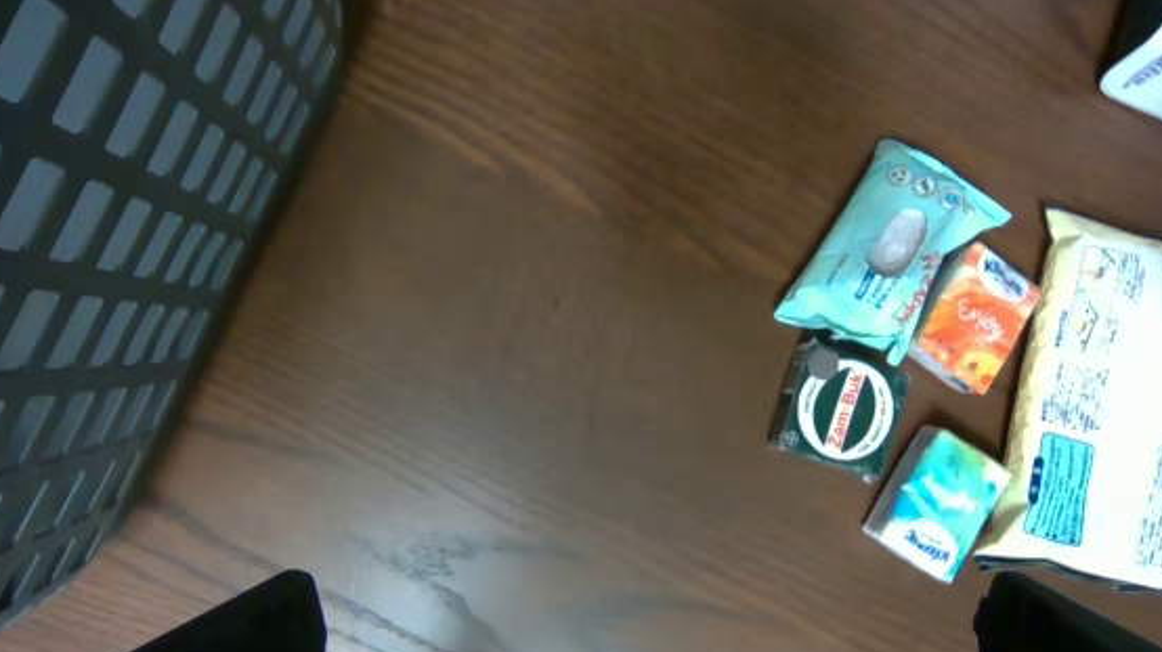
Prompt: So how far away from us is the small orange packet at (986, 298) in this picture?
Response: Around 38.1 cm.

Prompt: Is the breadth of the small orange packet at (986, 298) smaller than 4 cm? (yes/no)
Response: No

